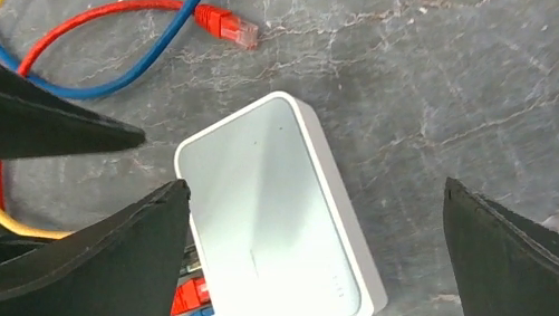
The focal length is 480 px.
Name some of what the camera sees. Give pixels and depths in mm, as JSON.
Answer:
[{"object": "red plug", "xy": [221, 25], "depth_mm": 251}, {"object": "switch", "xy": [278, 222], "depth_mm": 207}]

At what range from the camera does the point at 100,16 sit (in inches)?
12.09

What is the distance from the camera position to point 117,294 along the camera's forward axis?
0.102 m

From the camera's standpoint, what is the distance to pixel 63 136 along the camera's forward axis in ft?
0.709

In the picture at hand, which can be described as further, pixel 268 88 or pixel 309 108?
pixel 268 88

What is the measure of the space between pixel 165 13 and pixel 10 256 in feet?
0.536

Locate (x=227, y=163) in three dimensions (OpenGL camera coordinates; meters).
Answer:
(-0.023, -0.002, -0.222)

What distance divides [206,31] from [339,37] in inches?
3.13

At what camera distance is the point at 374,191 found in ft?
0.695

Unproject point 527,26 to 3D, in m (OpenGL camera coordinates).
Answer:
(0.102, 0.054, -0.188)

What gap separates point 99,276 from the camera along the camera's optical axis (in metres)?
0.094

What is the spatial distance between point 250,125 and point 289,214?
0.146ft

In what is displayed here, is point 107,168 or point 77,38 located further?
point 77,38

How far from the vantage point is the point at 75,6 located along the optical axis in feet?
1.048

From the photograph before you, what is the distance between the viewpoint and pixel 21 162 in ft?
1.066

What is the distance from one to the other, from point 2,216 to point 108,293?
0.250 metres

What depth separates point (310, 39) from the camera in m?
0.235

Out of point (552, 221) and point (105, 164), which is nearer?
point (552, 221)
